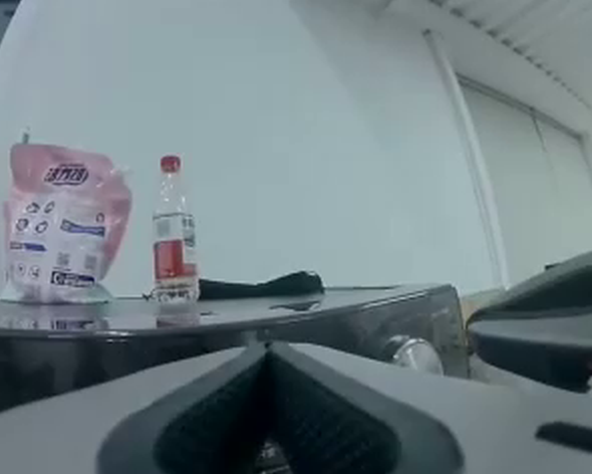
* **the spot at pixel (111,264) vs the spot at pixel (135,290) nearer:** spot at pixel (111,264)
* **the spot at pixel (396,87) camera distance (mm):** 1459
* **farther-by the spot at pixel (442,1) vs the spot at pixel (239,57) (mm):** 631
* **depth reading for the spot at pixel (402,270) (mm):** 1269
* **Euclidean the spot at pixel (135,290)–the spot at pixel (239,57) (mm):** 967
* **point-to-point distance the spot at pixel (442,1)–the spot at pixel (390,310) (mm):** 2488
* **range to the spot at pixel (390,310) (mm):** 244
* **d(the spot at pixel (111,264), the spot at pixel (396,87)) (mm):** 1562
